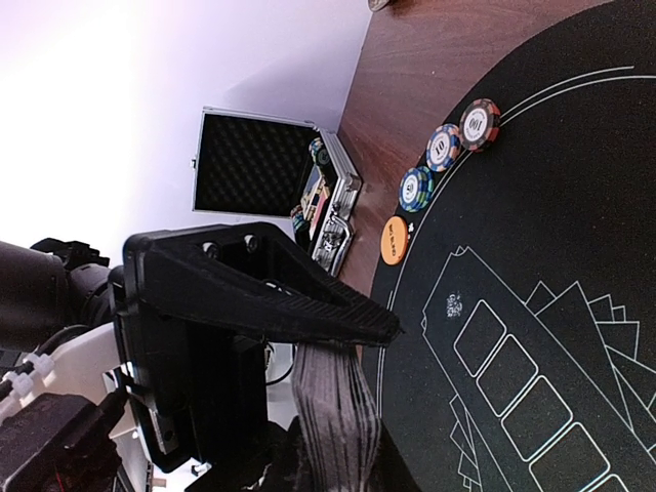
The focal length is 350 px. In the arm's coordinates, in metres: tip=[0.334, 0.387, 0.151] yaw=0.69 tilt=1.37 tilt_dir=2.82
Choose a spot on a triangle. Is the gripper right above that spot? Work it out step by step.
Triangle: pixel (568, 318)
Spot straight below the gripper: (582, 398)
Gap right in the picture ≈ 0.003 m
Gap up in the picture ≈ 0.043 m
Picture right, in the arm's axes = (cos(yaw), sin(yaw)) = (cos(0.69), sin(0.69)) = (0.771, 0.637)
Picture up, in the arm's axes = (-sin(yaw), cos(yaw)) = (-0.637, 0.771)
Move = gap right × picture right + gap up × picture up = 0.003 × (0.771, 0.637) + 0.043 × (-0.637, 0.771) = (-0.025, 0.035) m
Goal = tip + move = (0.334, 0.387) + (-0.025, 0.035) = (0.309, 0.422) m
Length of the move = √((-0.025)² + 0.035²) = 0.043 m
Lined up (within 0.02 m)? 0.043 ≥ 0.02, so no
